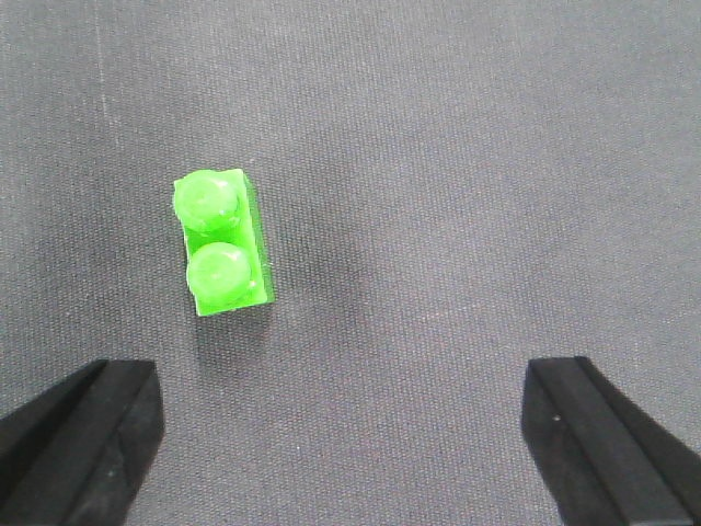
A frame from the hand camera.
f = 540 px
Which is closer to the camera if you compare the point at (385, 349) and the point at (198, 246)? The point at (198, 246)
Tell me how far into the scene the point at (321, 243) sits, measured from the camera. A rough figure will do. 28 centimeters
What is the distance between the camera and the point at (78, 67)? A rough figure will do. 28 centimeters
